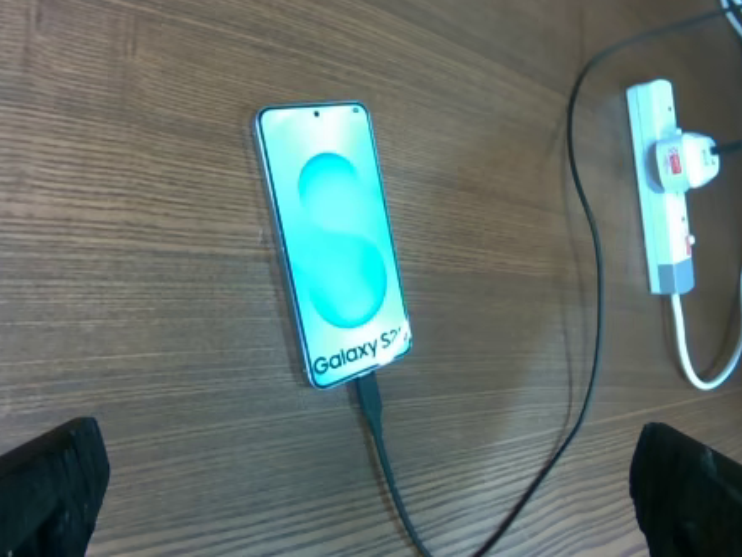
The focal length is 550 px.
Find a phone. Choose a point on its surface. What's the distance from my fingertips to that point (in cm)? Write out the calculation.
Where the fingertips would meet: at (373, 448), depth ≈ 9.5 cm
Phone: at (315, 135), depth ≈ 28.3 cm
Ahead = object depth − fingertip depth = 28.3 − 9.5 = 18.8 cm
Right of the fingertips ≈ -3.2 cm
Down from the fingertips ≈ -9.6 cm
Distance = √(ahead² + right² + down²) = √(18.8² + (-3.2)² + (-9.6)²) = 21.4 cm
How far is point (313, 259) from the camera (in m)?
0.280
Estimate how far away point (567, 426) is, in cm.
43.0
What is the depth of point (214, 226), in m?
0.256
